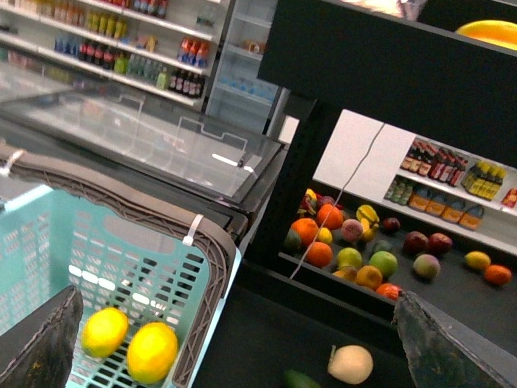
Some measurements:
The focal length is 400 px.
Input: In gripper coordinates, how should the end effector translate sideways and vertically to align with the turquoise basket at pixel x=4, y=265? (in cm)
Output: left 24; down 21
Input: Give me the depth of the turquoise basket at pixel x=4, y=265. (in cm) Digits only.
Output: 47
